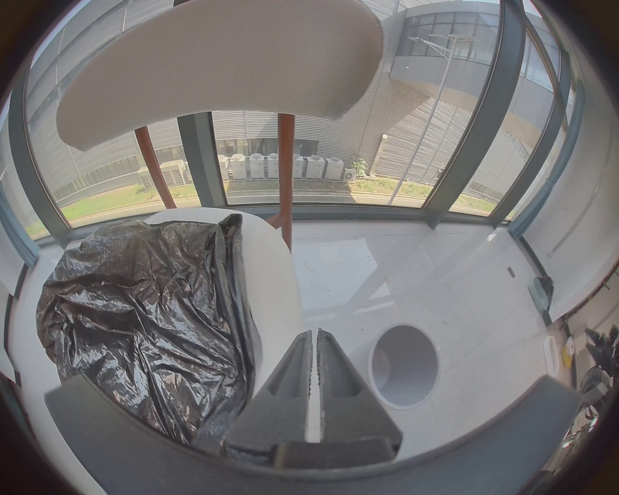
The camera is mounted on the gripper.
Distance of the surface at (345,299) from camera < 43 centimetres? Write 1 for yes and 0 for no. 0
Could you estimate how far the surface at (319,279) is from the camera? Give it in cm. 71.4
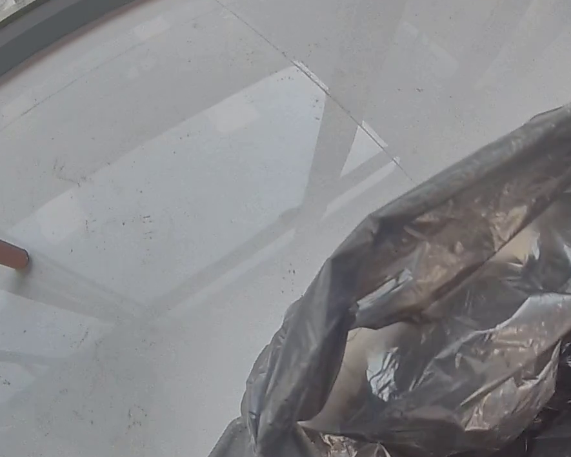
Distance of the surface at (13,330) from camera < 14 centimetres? Write 1 for yes and 0 for no. 0
Could you estimate how far the surface at (162,253) is from the camera? Give it in cm. 35.2
